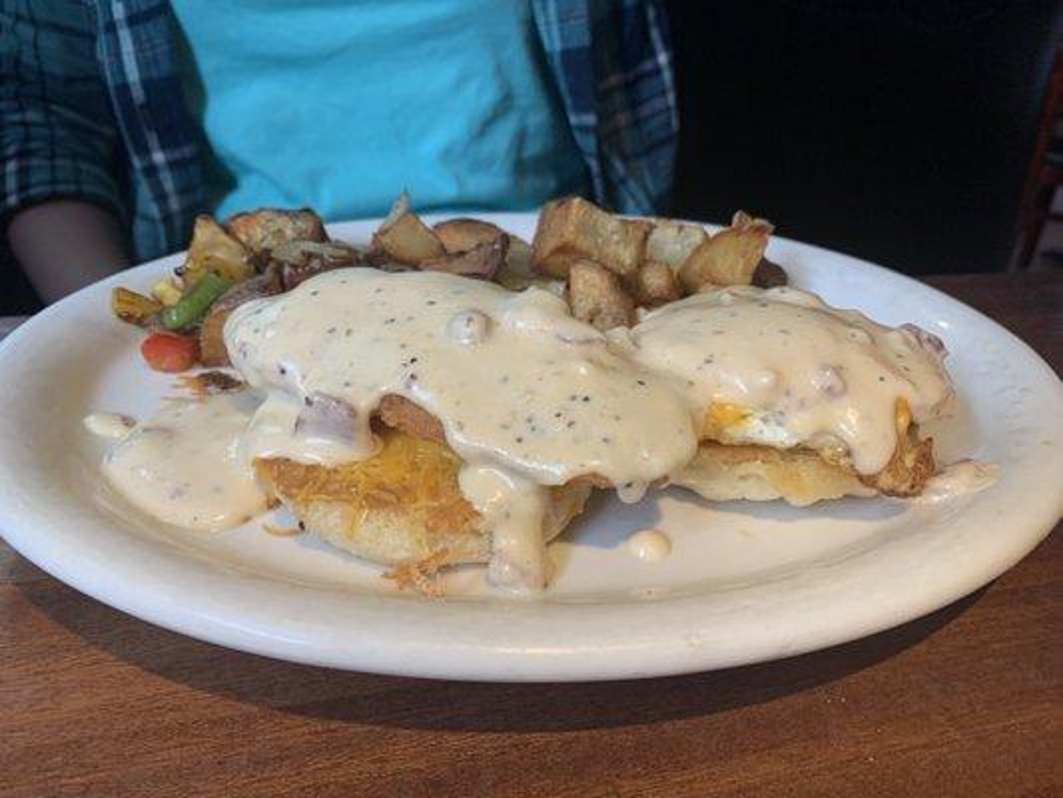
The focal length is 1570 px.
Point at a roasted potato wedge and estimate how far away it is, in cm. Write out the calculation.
Position in the image: (587, 238)
Edge pixels: (535, 234), (645, 244)
Span in the image = sqrt((645 - 535)^2 + (244 - 234)^2) = 110 px
Physical span: about 3.7 cm
Depth = focal length * physical span / span in the image = 1570 * 3.7 / 110 = 52.8 cm
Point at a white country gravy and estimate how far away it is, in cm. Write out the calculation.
Position in the image: (523, 394)
Edge pixels: (110, 453), (942, 370)
Span in the image = sqrt((942 - 110)^2 + (453 - 370)^2) = 836 px
Physical span: about 22.8 cm
Depth = focal length * physical span / span in the image = 1570 * 22.8 / 836 = 42.8 cm
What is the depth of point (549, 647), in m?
0.37
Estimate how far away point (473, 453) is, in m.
0.41
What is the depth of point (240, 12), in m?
0.66
